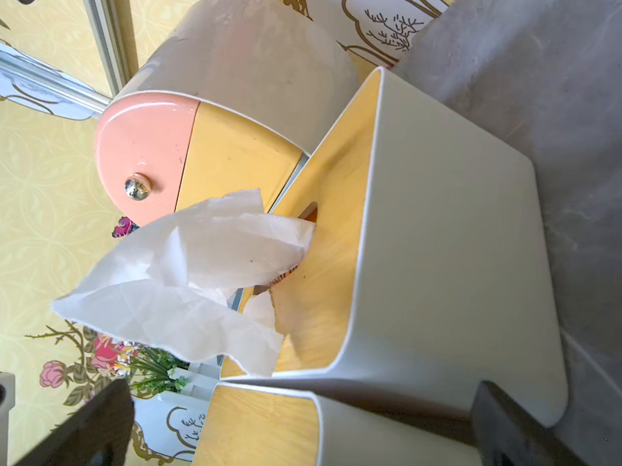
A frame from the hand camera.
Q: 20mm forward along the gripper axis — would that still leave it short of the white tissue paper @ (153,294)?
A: yes
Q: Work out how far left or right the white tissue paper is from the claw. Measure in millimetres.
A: 57mm left
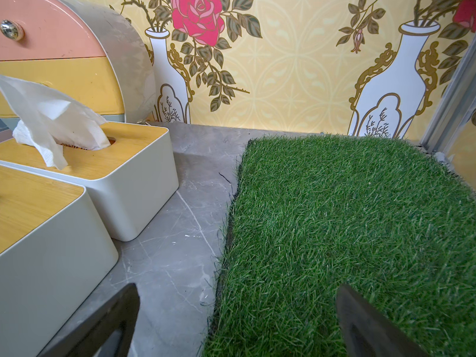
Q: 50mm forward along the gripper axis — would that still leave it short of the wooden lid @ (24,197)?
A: yes
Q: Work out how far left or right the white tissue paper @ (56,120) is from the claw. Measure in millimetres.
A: 188mm left
